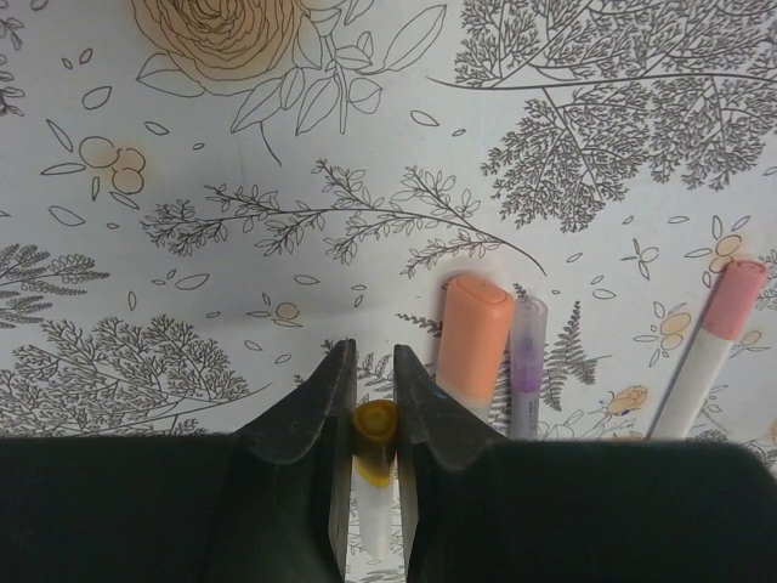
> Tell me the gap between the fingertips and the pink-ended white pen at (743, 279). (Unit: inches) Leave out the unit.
5.7
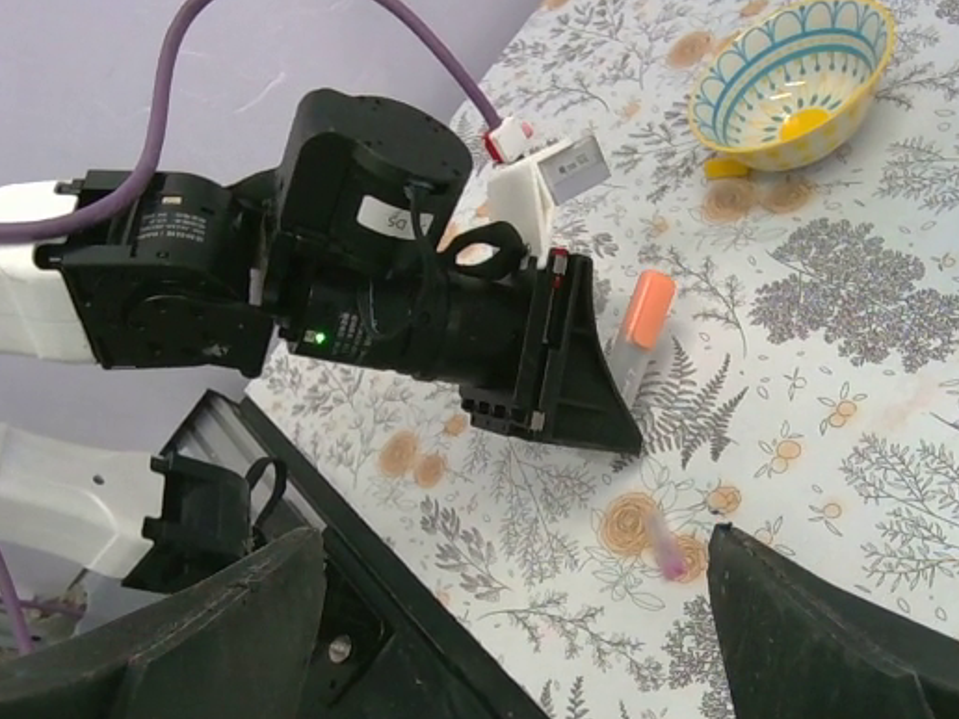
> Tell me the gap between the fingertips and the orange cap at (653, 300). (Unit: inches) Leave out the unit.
12.0
